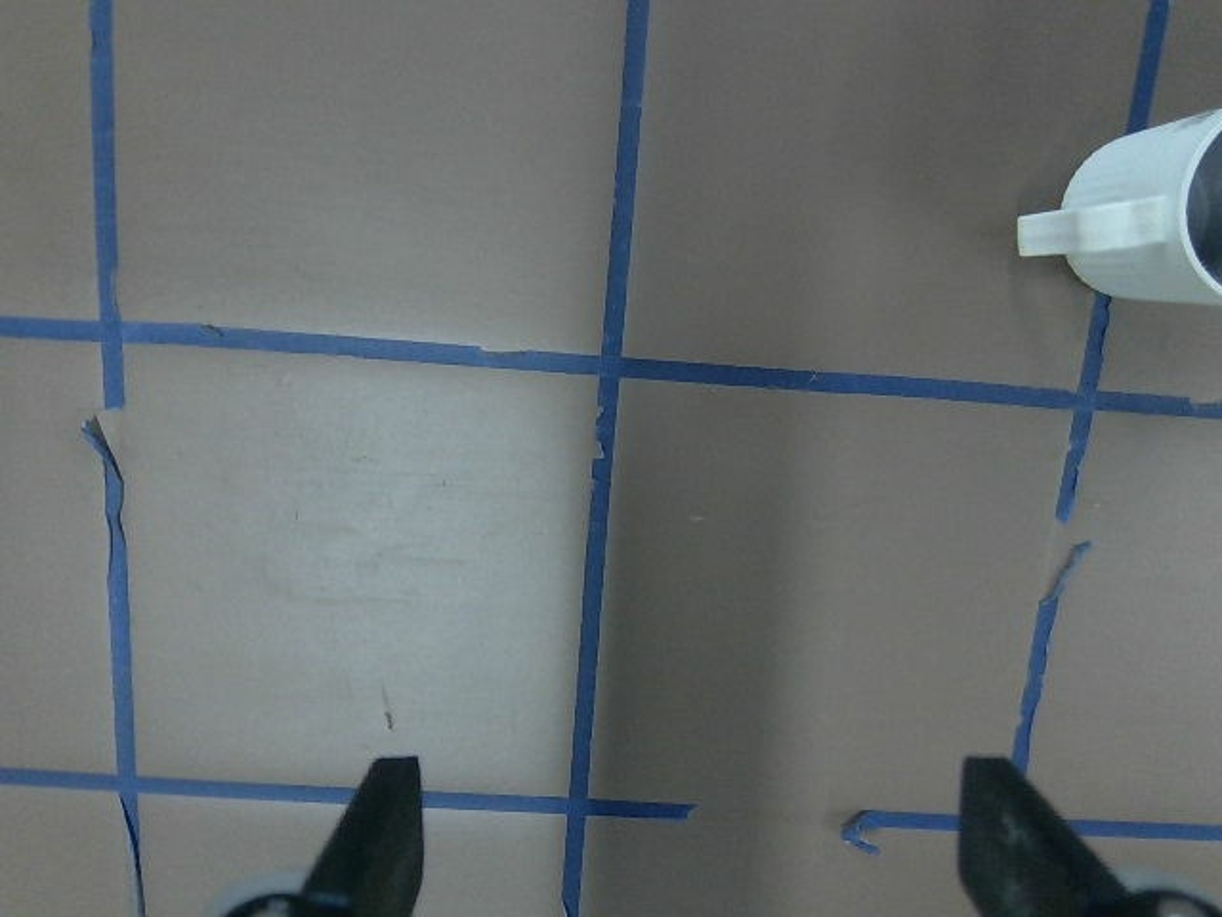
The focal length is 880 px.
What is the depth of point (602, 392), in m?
0.436
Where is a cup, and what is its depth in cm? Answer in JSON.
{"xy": [1135, 228], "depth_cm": 34.5}
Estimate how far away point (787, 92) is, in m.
0.409
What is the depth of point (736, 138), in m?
0.413
